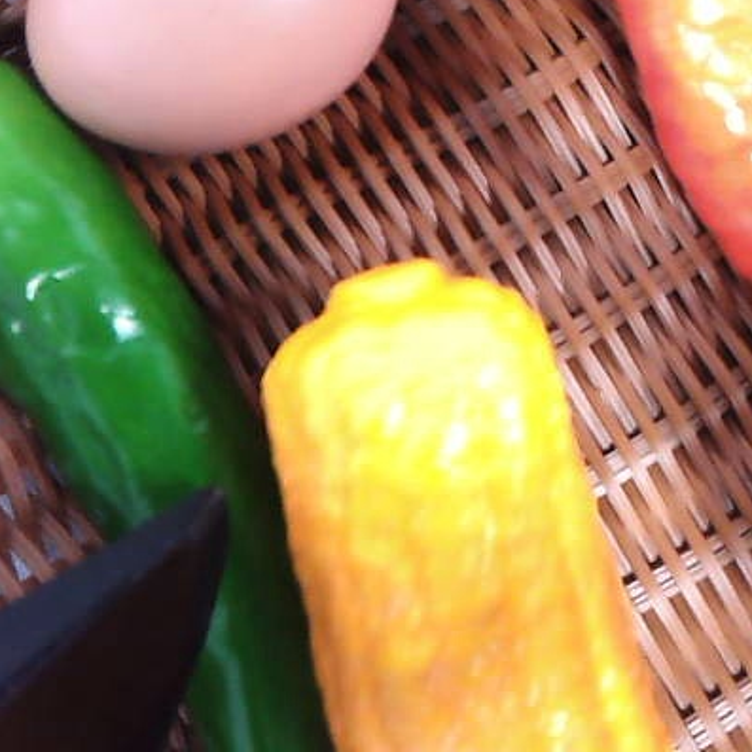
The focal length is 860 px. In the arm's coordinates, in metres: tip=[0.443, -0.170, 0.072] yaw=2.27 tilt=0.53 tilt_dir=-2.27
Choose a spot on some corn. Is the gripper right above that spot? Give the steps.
Corn: at (453, 514)
Spot straight below the gripper: (502, 505)
Offset right in the picture ≈ -0.004 m
Offset up in the picture ≈ 0.001 m
Picture right, in the arm's axes = (cos(yaw), sin(yaw)) = (cos(2.27), sin(2.27)) = (-0.644, 0.765)
Picture up, in the arm's axes = (-sin(yaw), cos(yaw)) = (-0.765, -0.644)
Move = offset right × picture right + offset up × picture up = -0.004 × (-0.644, 0.765) + 0.001 × (-0.765, -0.644) = (0.002, -0.004) m
Target = tip + move = (0.443, -0.170) + (0.002, -0.004) = (0.445, -0.174) m
Distance to move = √(0.002² + (-0.004)²) = 0.004 m
Lined up (within 0.02 m)? 0.004 < 0.02, so yes
